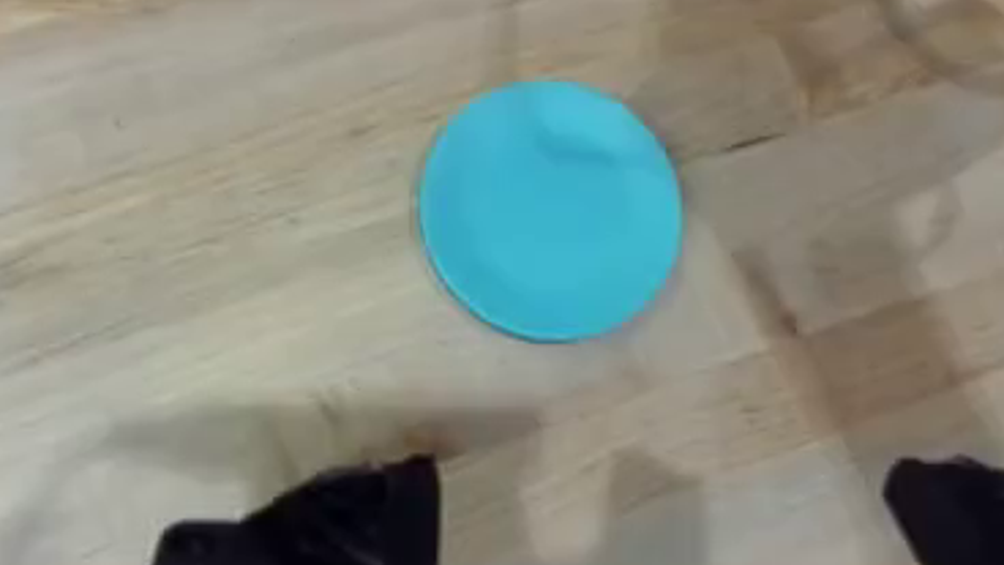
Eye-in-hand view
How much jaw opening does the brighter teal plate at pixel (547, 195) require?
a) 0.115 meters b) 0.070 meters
a)
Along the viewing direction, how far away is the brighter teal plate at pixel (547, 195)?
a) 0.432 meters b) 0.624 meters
a)
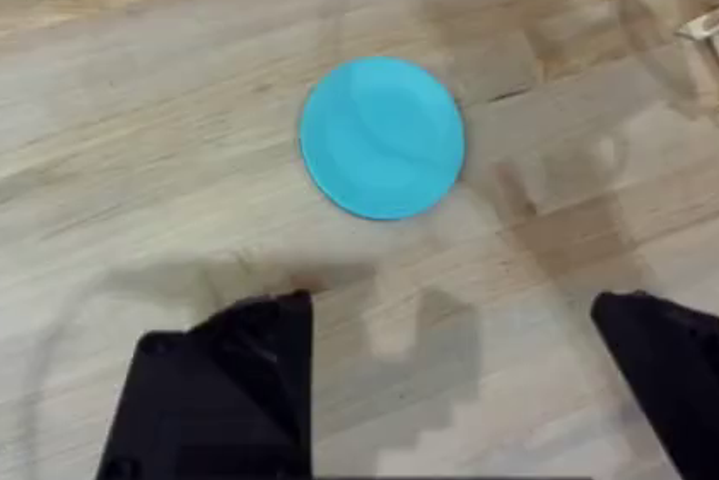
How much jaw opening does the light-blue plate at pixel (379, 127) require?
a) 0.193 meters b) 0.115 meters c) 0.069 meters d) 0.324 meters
b)
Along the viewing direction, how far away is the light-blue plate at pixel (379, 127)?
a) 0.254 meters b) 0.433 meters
b)
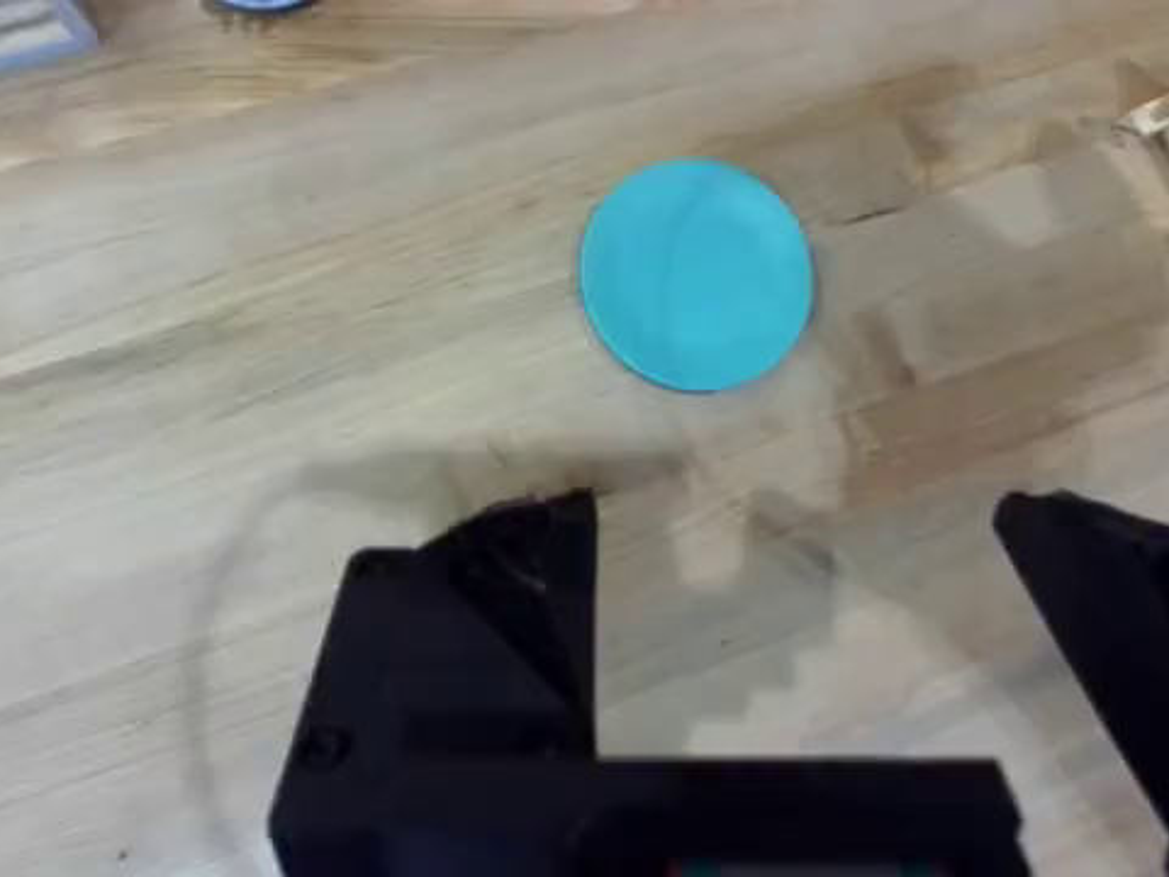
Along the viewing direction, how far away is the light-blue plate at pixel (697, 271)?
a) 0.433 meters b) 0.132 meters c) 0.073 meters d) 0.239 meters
a)
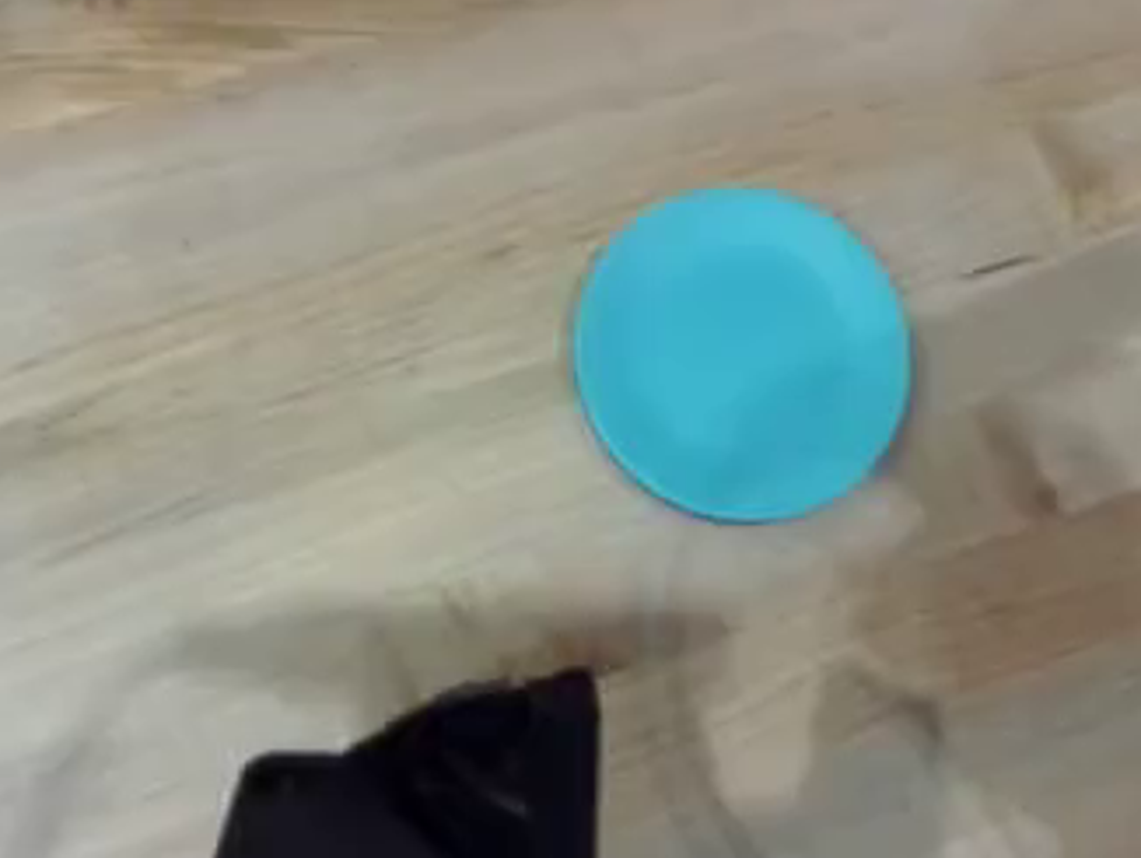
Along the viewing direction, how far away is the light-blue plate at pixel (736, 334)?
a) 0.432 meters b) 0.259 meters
a)
